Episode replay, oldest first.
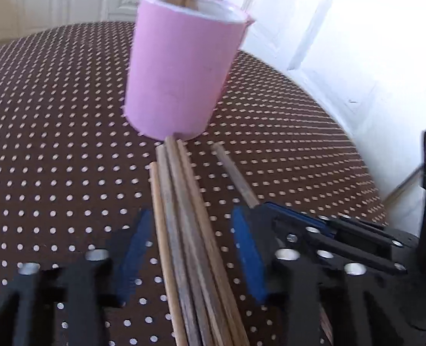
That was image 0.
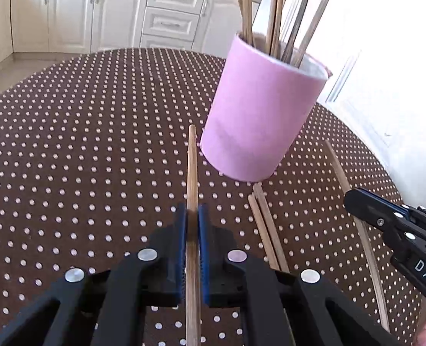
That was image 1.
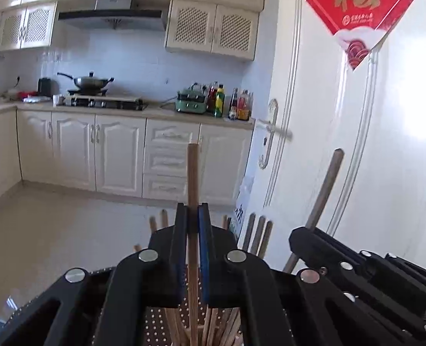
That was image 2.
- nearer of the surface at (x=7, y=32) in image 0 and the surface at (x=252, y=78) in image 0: The surface at (x=252, y=78) in image 0.
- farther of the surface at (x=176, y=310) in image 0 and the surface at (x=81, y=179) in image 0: The surface at (x=81, y=179) in image 0.
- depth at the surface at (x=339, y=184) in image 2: 489 mm.
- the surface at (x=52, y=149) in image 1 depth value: 165 mm.
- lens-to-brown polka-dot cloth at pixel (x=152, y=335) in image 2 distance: 281 mm.
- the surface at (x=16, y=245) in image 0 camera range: 106 mm.
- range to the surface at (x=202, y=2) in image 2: 1561 mm.
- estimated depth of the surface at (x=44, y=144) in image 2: 1565 mm.
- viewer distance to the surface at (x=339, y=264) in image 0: 73 mm.
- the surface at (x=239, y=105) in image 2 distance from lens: 1818 mm.
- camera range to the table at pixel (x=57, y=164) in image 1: 158 mm.
